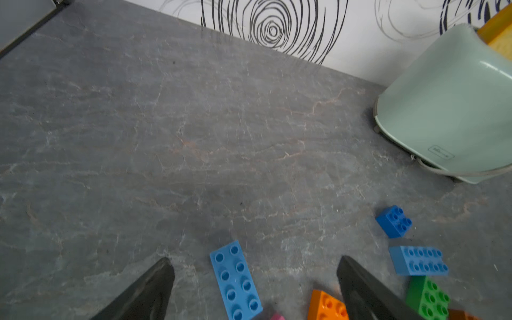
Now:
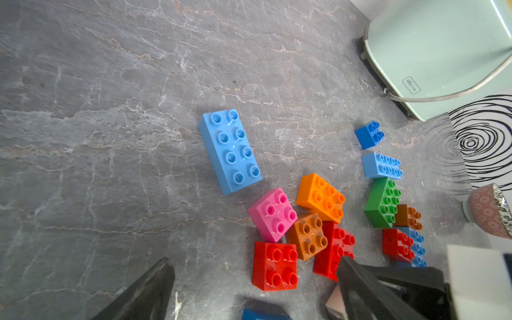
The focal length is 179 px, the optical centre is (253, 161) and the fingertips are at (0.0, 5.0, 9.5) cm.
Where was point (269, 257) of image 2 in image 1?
out of view
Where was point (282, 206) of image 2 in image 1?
out of view
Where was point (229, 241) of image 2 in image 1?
out of view
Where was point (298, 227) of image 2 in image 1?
out of view
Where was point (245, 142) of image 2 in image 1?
[246, 272]
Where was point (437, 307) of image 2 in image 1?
out of view
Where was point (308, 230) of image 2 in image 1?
out of view
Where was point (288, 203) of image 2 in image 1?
out of view
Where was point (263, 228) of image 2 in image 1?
out of view
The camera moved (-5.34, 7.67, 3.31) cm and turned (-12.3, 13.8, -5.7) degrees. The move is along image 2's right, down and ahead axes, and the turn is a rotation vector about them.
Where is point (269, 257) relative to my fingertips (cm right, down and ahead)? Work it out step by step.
In image 1: out of view, so can't triangulate
Estimated depth ~ 13.8 cm
Right of the camera ~ 1.2 cm
Down from the camera ~ 6.9 cm
From the fingertips = (right, down, depth) - fingertips = (1.2, 6.9, 13.8) - (0.0, 5.0, 9.5) = (1.2, 1.9, 4.3) cm
Would the fingertips close on that exact spot? no
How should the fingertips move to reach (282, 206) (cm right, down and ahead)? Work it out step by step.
In image 1: out of view, so can't triangulate
Estimated depth ~ 15.8 cm
Right of the camera ~ 2.5 cm
Down from the camera ~ 3.6 cm
From the fingertips = (right, down, depth) - fingertips = (2.5, 3.6, 15.8) - (0.0, 5.0, 9.5) = (2.5, -1.4, 6.3) cm
Would the fingertips close on that exact spot? no
